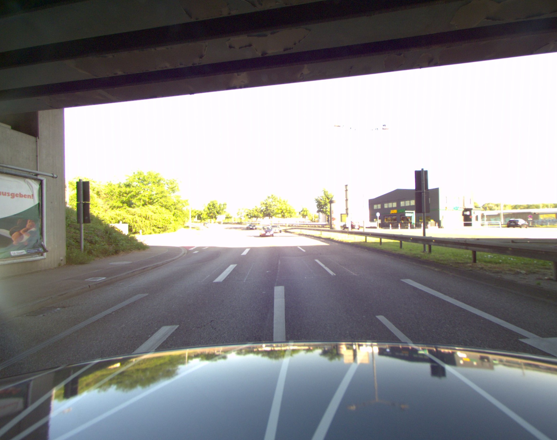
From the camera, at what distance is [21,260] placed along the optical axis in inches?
299

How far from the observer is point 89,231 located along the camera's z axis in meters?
11.5

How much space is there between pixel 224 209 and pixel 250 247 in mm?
41452

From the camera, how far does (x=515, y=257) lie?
4.97 m

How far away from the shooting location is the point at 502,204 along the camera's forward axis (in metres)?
54.3

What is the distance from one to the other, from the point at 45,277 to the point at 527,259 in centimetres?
1330

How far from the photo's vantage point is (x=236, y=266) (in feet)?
31.4

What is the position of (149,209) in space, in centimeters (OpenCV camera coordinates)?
(-2456, -204, 4606)

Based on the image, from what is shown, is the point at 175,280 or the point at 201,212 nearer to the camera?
the point at 175,280

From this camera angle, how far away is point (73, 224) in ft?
41.5

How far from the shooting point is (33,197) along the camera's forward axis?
314 inches

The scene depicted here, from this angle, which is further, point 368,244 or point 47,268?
point 368,244

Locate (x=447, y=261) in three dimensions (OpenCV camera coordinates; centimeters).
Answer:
(581, 142, 754)

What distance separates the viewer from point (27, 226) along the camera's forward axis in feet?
25.4

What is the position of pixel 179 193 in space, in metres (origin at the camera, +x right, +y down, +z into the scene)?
(-24.77, -6.64, 60.41)

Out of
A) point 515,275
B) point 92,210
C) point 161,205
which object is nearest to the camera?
point 515,275

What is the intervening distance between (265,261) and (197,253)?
6472 mm

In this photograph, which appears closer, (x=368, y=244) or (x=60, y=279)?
(x=60, y=279)

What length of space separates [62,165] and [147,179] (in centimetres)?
5089

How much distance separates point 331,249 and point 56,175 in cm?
1266

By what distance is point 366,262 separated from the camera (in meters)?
9.12

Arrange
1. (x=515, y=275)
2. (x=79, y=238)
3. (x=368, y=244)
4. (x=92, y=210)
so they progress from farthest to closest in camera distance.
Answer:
(x=92, y=210), (x=368, y=244), (x=79, y=238), (x=515, y=275)

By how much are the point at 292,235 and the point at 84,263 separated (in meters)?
23.5
